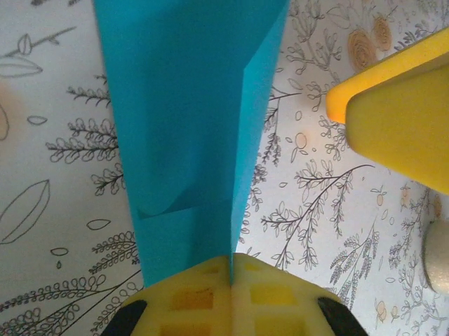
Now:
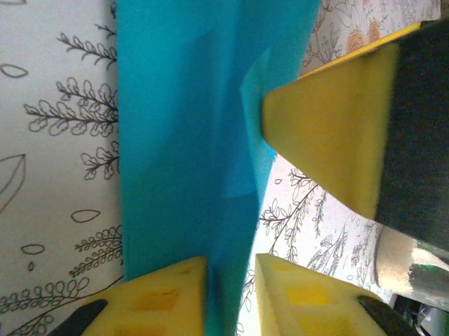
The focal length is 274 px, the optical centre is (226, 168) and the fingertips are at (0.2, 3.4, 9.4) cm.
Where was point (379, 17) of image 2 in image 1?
[386, 11]
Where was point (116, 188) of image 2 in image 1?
[122, 201]
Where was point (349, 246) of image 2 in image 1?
[383, 246]
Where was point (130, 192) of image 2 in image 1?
[137, 204]
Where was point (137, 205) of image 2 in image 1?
[144, 214]
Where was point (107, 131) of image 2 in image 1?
[111, 156]
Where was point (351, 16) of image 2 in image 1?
[348, 17]
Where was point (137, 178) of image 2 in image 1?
[141, 191]
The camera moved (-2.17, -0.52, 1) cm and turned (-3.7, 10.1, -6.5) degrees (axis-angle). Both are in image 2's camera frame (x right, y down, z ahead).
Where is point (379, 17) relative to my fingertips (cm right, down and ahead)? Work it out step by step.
In image 1: (386, 11)
Lens distortion: small
With the camera's turn undone = (386, 11) rotated by (3.7, -10.1, 6.5) degrees = (347, 18)
Parallax in x = 347 − 379 = -32 px
Pixels from centre = 347 − 226 = 121 px
Depth = (focal length × move right − pixels from centre × move ahead) / parallax = (274 × (-2.17) − 121 × 1) / (-32) = (-594.58 − 121) / (-32) = -715.58 / (-32) = 22.4 cm
Right of the camera ≈ 12.7 cm
Down from the camera ≈ -12.5 cm
Offset = (right, down, depth) − fingertips = (12.7, -12.5, 22.4) − (0.2, 3.4, 9.4) = (12.5, -15.9, 13.0) cm
Is that point where the fingertips would close? no
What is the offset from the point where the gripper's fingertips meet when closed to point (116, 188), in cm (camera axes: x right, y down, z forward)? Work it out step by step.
In image 1: (122, 201)
Lens distortion: small
With the camera's turn undone = (122, 201) rotated by (3.7, -10.1, 6.5) degrees = (60, 169)
Parallax in x = 60 − 116 = -56 px
Pixels from centre = 60 − 226 = -166 px
Depth = (focal length × move right − pixels from centre × move ahead) / parallax = (274 × (-2.17) − (-166) × 1) / (-56) = (-594.58 − (-166)) / (-56) = -428.58 / (-56) = 7.7 cm
Right of the camera = (x − centre x) × depth / focal length = (116 − 226) × 7.7 / 274 = -3.1 cm
Down from the camera = (y − centre y) × depth / focal length = (188 − 168) × 7.7 / 274 = 0.6 cm
Offset = (right, down, depth) − fingertips = (-3.1, 0.6, 7.7) − (0.2, 3.4, 9.4) = (-3.3, -2.8, -1.7) cm
Is that point where the fingertips would close? no
